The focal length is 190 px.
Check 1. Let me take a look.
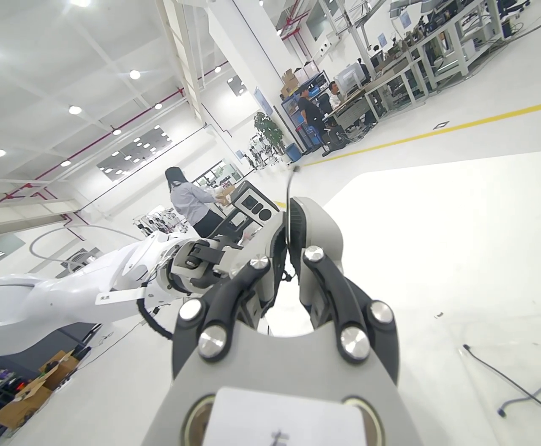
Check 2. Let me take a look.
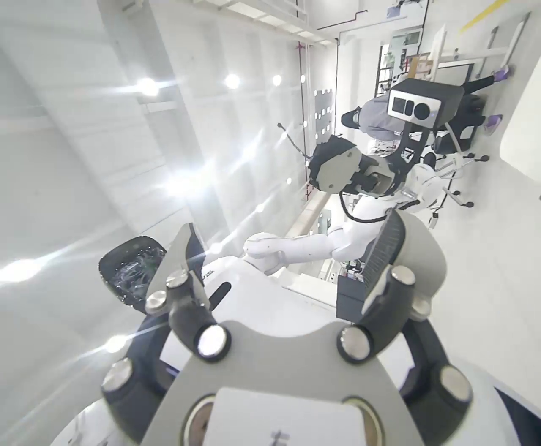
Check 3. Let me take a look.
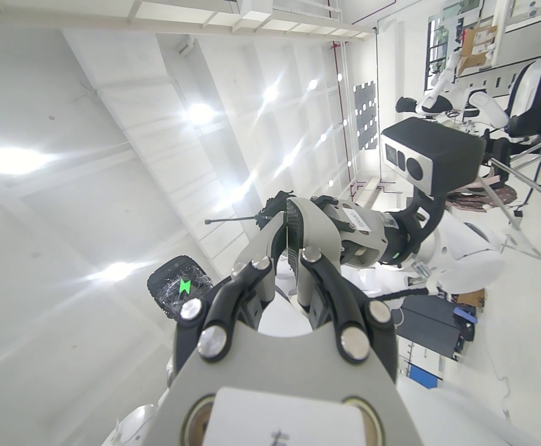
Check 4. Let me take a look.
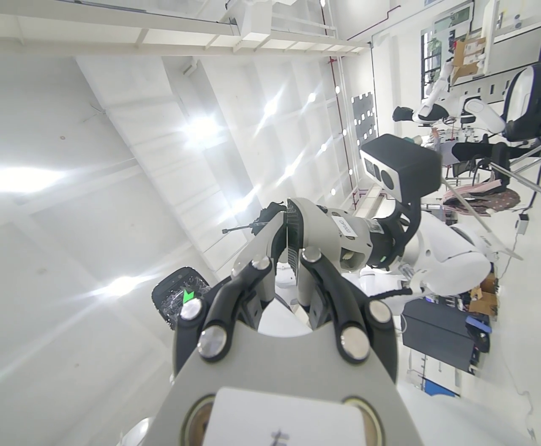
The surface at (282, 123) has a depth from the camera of 4.50 metres.
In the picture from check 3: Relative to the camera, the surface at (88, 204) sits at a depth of 2.14 metres.
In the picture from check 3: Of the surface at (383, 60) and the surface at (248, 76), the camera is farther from the surface at (383, 60).
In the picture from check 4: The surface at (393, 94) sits 5.61 metres from the camera.
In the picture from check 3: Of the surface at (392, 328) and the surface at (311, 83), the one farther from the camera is the surface at (311, 83).
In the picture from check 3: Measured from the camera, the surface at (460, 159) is 0.13 metres away.
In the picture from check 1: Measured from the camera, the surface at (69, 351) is 3.08 metres away.
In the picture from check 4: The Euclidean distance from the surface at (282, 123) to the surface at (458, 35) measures 4.21 metres.
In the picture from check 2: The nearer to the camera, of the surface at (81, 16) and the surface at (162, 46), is the surface at (81, 16).
